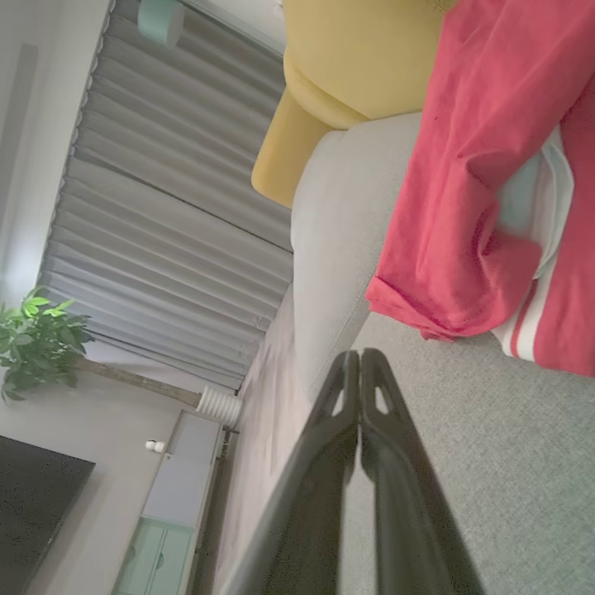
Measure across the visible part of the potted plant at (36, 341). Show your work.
True size ≈ 71.7 cm
Edges: (25, 297), (47, 385)
Size in the image = √((47 - 25)² + (385 - 297)²) = 91 px
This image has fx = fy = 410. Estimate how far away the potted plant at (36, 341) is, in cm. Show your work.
Distance = focal length · true size / size in the image = 410 · 71.7 / 91 = 323.0 cm
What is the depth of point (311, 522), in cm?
6.2
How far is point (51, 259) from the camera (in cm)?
359.7
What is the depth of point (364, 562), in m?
0.25
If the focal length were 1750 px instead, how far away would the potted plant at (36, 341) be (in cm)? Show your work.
Distance = focal length · true size / size in the image = 1750 · 71.7 / 91 = 1378.8 cm
